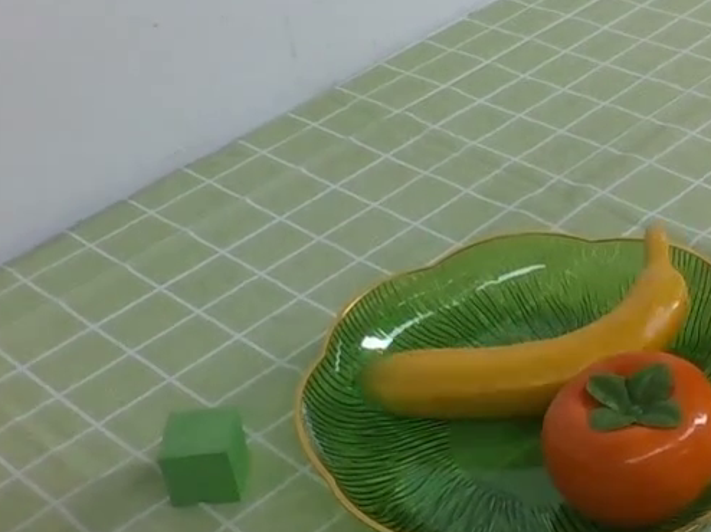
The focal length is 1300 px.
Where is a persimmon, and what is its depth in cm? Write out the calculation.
Position in the image: (632, 426)
Endpoints: (597, 364), (673, 515)
Size in the image = √((673 − 597)² + (515 − 364)²) = 169 px
Actual size ≈ 7.8 cm
Distance = focal length × actual size ÷ size in the image = 1300 × 7.8 ÷ 169 = 60.0 cm
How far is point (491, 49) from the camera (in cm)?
110.0
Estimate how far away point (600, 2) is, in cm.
116.4
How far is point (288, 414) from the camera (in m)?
0.723
